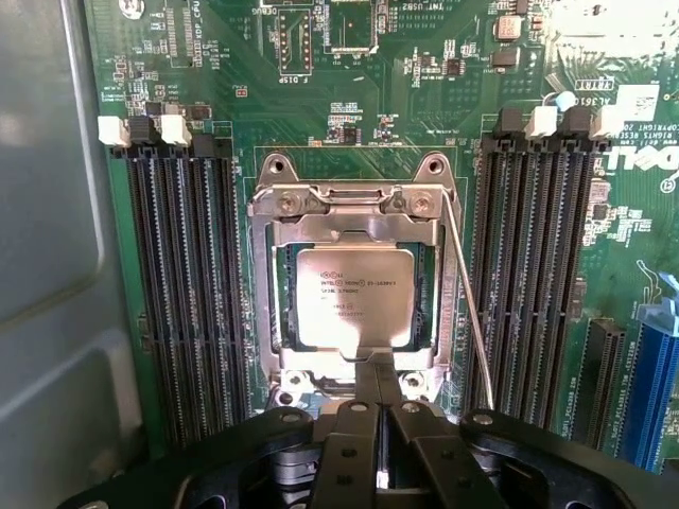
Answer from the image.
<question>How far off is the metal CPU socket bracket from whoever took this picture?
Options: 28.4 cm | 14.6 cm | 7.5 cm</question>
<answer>14.6 cm</answer>
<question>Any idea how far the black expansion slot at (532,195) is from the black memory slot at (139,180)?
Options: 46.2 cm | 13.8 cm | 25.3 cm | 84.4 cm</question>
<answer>13.8 cm</answer>
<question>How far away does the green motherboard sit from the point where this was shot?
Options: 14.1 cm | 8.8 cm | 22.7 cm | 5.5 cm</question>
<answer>14.1 cm</answer>
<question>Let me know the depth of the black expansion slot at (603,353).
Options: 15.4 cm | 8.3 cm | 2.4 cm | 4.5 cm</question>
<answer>15.4 cm</answer>
